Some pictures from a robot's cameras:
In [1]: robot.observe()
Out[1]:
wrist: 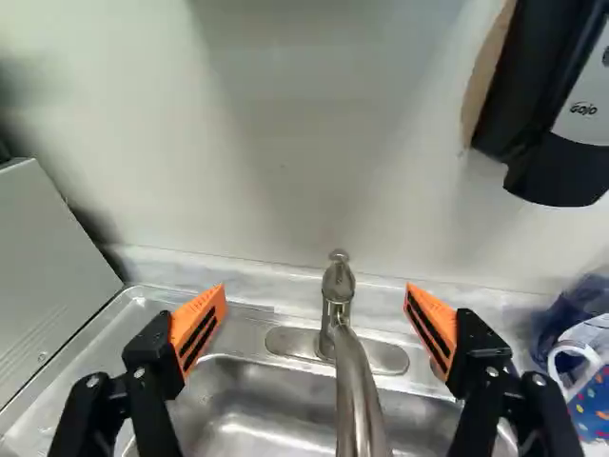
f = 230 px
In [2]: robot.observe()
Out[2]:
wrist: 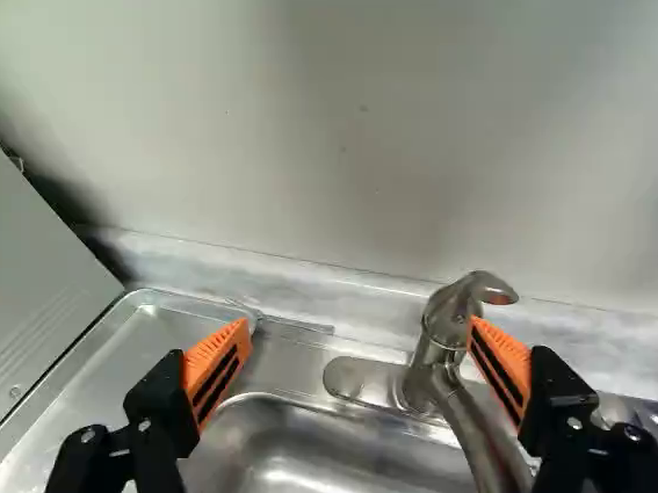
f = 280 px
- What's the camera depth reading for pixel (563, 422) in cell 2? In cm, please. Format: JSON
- {"value_cm": 9.2}
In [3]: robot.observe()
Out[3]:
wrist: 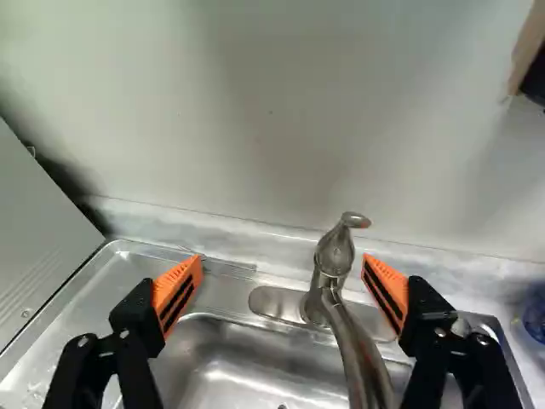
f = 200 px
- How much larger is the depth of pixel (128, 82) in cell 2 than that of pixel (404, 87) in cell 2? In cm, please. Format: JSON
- {"value_cm": 7.4}
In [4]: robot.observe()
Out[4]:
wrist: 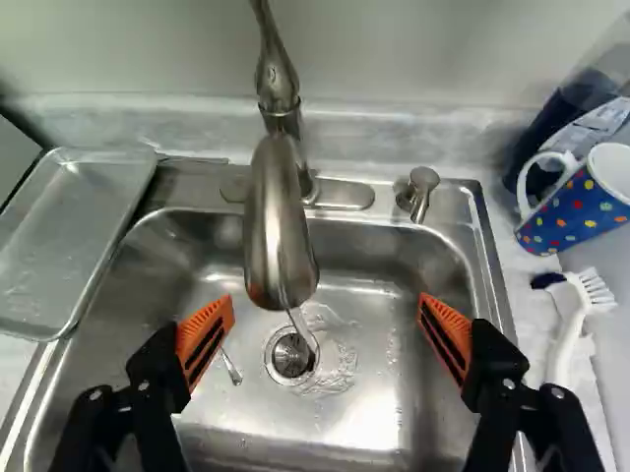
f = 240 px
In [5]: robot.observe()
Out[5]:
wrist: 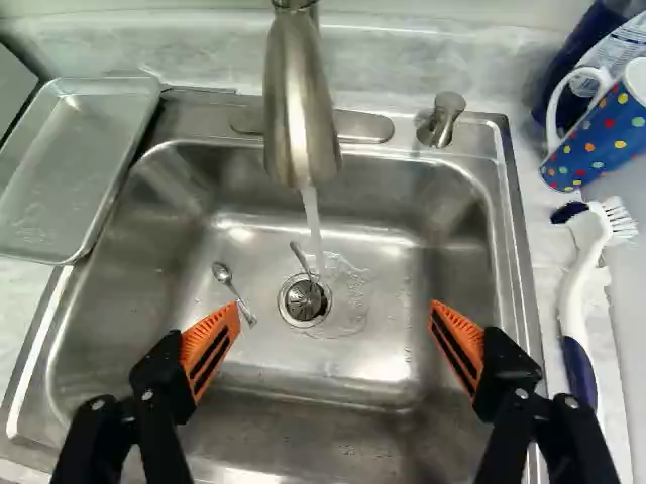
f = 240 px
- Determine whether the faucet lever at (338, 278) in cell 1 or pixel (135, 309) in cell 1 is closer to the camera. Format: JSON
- {"value": "faucet lever at (338, 278) in cell 1"}
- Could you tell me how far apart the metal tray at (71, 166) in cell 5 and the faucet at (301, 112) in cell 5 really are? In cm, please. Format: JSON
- {"value_cm": 46.0}
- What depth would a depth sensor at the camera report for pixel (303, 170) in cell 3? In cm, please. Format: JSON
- {"value_cm": 30.2}
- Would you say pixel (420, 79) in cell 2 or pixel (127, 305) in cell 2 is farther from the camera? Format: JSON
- {"value": "pixel (127, 305) in cell 2"}
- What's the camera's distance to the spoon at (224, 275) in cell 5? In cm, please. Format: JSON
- {"value_cm": 52.3}
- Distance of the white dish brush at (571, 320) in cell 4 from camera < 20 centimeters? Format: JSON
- {"value": false}
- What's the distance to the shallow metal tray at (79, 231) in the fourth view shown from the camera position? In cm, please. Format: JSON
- {"value_cm": 37.9}
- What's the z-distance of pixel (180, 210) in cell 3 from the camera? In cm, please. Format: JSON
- {"value_cm": 42.5}
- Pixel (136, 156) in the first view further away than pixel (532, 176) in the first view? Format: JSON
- {"value": true}
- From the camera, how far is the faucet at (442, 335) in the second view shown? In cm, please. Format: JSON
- {"value_cm": 22.0}
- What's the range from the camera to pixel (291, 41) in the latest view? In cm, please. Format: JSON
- {"value_cm": 14.8}
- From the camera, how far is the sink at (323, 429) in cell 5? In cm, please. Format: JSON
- {"value_cm": 35.7}
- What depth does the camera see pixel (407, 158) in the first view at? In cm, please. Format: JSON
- {"value_cm": 30.8}
